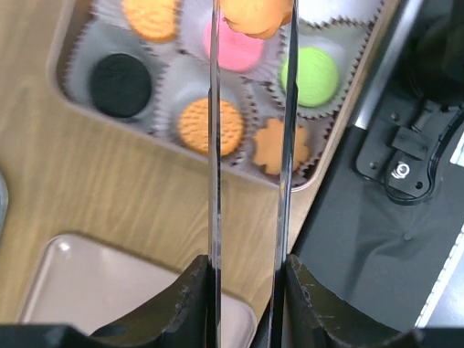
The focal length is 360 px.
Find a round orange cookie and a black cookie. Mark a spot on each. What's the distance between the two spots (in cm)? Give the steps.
Round orange cookie: at (152, 18), depth ≈ 26.1 cm
Black cookie: at (119, 84), depth ≈ 26.5 cm
Offset in the image plane ≈ 5.4 cm
Depth offset = 26.5 - 26.1 = 0.4 cm
Distance = √(offset in the image plane² + depth offset²) = √(5.4² + 0.4²) = 5.4 cm
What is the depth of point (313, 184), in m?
0.29
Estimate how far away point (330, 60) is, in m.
0.26
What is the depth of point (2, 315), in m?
0.31
